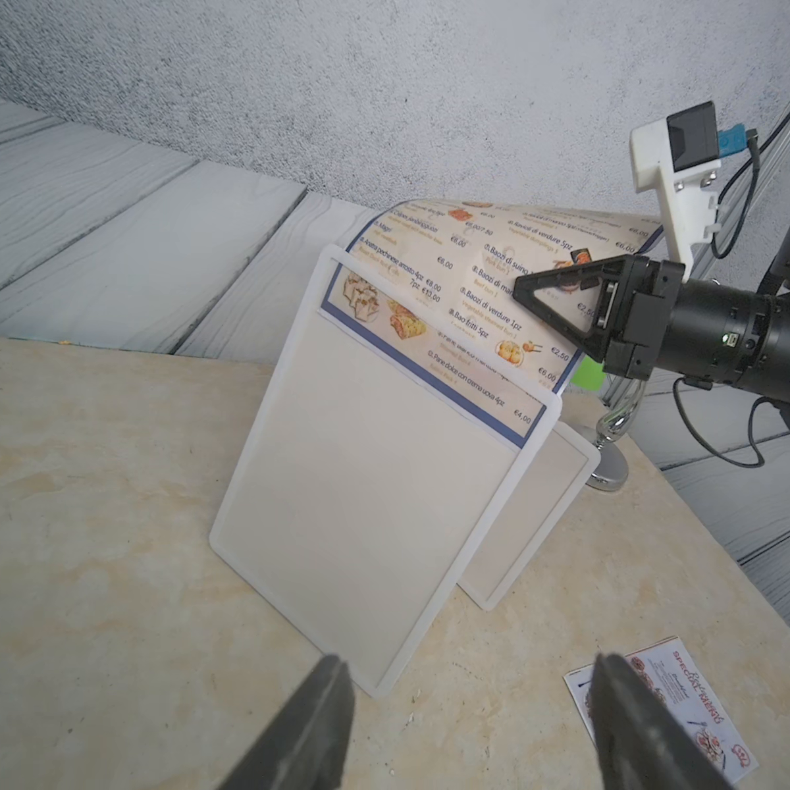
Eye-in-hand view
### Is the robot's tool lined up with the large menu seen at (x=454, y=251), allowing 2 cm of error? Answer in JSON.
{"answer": false}

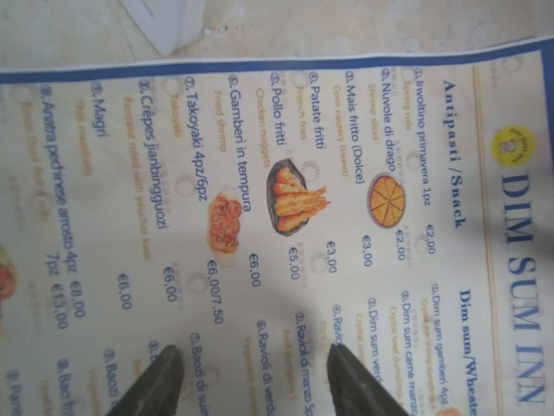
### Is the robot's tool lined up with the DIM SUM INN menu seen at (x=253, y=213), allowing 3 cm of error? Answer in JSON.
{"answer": false}

